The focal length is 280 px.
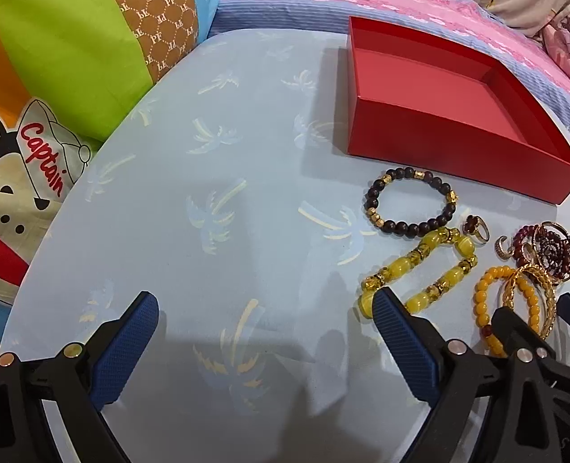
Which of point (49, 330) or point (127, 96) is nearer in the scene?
point (49, 330)

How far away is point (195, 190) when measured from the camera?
177 millimetres

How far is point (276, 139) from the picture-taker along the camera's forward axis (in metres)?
0.20

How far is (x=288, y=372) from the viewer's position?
4.77 inches

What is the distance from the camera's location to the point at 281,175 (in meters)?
0.18

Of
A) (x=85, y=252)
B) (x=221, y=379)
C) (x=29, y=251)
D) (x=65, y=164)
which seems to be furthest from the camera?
(x=65, y=164)

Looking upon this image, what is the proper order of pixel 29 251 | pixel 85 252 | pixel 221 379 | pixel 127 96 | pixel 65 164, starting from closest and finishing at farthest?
pixel 221 379
pixel 85 252
pixel 29 251
pixel 65 164
pixel 127 96

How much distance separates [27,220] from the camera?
0.16 meters

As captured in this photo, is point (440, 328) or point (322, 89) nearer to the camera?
point (440, 328)

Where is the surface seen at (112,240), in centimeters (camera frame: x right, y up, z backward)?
(-11.2, -0.7, -15.5)

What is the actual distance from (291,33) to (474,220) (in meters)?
0.38

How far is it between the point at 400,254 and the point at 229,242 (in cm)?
10.2

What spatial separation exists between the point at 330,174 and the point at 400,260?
77 mm

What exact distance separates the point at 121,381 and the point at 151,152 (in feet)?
0.59

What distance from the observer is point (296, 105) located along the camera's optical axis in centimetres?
23.0

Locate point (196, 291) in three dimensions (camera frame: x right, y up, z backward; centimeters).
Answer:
(-4.7, -3.3, -14.1)

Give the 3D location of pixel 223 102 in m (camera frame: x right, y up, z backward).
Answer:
(-0.056, 0.120, -0.233)

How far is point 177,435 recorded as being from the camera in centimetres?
10.0

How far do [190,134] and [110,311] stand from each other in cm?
15.1

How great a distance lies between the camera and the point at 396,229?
0.16m

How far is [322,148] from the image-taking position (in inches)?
7.84

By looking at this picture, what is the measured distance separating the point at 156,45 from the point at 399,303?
1.159ft
